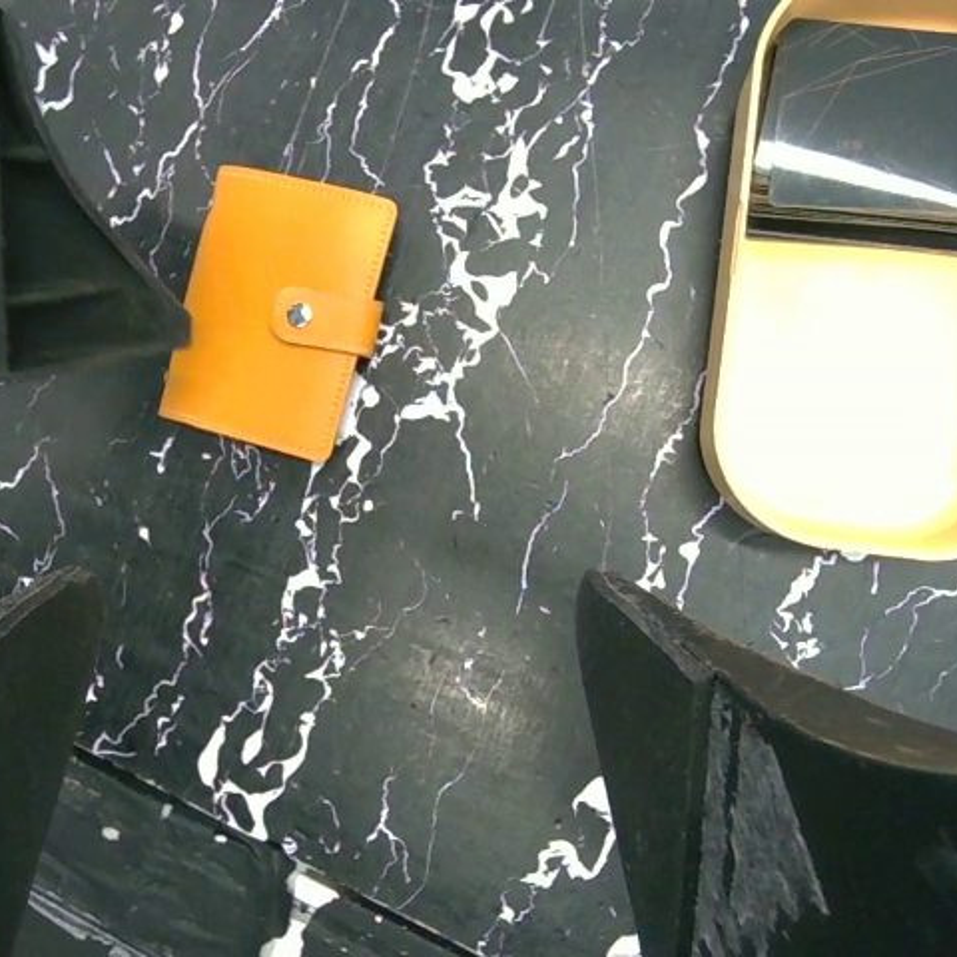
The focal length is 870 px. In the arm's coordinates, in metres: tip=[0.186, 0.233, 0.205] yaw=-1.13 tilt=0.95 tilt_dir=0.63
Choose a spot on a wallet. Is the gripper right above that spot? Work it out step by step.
Wallet: at (286, 310)
Where the gripper would land: (478, 556)
Error right in the image ~ -0.069 m
Error up in the image ~ 0.095 m
Image right, in the arm's axes = (cos(yaw), sin(yaw)) = (cos(-1.13), sin(-1.13)) = (0.427, -0.904)
Image up, in the arm's axes = (-sin(yaw), cos(yaw)) = (0.904, 0.427)
Move = error right * image right + error up * image up = -0.069 * (0.427, -0.904) + 0.095 * (0.904, 0.427) = (0.056, 0.103) m
Goal = tip + move = (0.186, 0.233) + (0.056, 0.103) = (0.242, 0.336) m
Distance to move = sqrt(0.056**2 + 0.103**2) = 0.117 m
Lined up (within 0.02 m)? 0.117 >= 0.02, so no
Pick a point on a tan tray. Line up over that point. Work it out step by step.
Tan tray: at (896, 353)
Where the gripper would land: (478, 556)
Error right in the image ~ 0.149 m
Error up in the image ~ 0.071 m
Image right, in the arm's axes = (cos(yaw), sin(yaw)) = (cos(-1.13), sin(-1.13)) = (0.427, -0.904)
Image up, in the arm's axes = (-sin(yaw), cos(yaw)) = (0.904, 0.427)
Move = error right * image right + error up * image up = 0.149 * (0.427, -0.904) + 0.071 * (0.904, 0.427) = (0.128, -0.104) m
Goal = tip + move = (0.186, 0.233) + (0.128, -0.104) = (0.314, 0.129) m
Distance to move = sqrt(0.128**2 + (-0.104)**2) = 0.165 m
Already lined up (within 0.02 m)? 0.165 >= 0.02, so no
